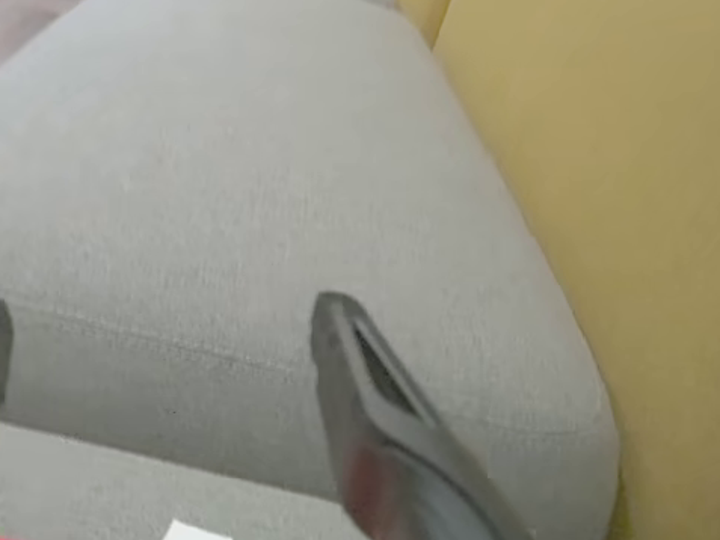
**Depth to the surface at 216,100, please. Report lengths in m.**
That's 0.696 m.

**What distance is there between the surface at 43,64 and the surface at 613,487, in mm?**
Roughly 604 mm in a straight line.

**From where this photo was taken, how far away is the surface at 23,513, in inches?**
Its depth is about 10.3 in.

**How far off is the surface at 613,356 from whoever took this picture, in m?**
About 0.608 m from the camera.

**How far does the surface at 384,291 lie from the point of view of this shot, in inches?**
Estimated at 20.4 in.

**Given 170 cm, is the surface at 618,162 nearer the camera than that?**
Yes

